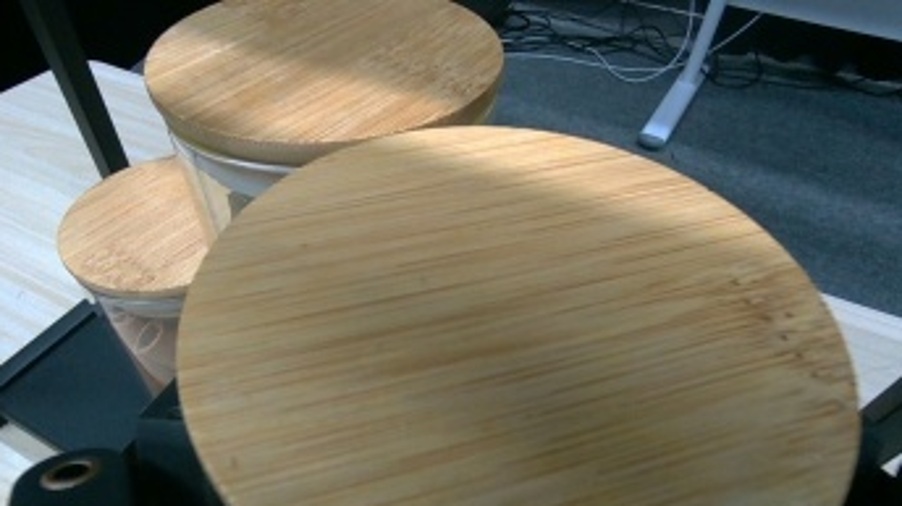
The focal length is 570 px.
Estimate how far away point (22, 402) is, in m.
0.234
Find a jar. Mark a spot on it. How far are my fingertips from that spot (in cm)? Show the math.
Where the fingertips would meet: pixel (466, 347), depth: about 11.2 cm
Jar: pixel (523, 381), depth: about 6.5 cm
Ahead = object depth - fingertip depth = 6.5 - 11.2 = -4.7 cm
Right of the fingertips: about 0.3 cm
Down from the fingertips: about 0.1 cm
Straight-line distance = sqrt(ahead^2 + right^2 + down^2) = sqrt((-4.7)^2 + 0.3^2 + 0.1^2) = 4.7 cm
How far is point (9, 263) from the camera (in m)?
0.310
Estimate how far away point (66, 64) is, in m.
0.208
